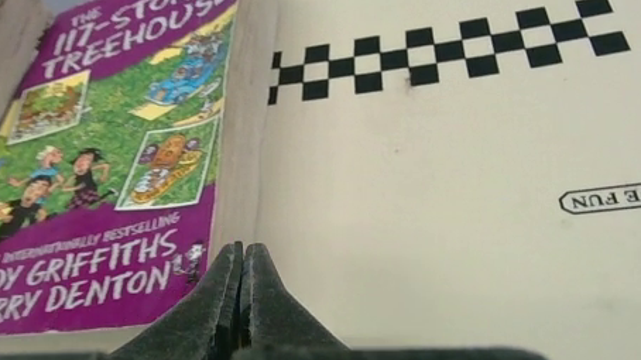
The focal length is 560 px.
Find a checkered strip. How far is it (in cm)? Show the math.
Position in the image: (566, 31)
Edges: (274, 82), (587, 28)
Apparent size = √((587 - 274)² + (82 - 28)²) = 318 px
Actual size ≈ 13.9 cm
Distance from the camera = focal length · actual size / apparent size = 560 · 13.9 / 318 = 24.5 cm
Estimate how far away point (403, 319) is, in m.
0.180
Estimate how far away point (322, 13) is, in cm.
29.3
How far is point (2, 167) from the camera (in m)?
0.247
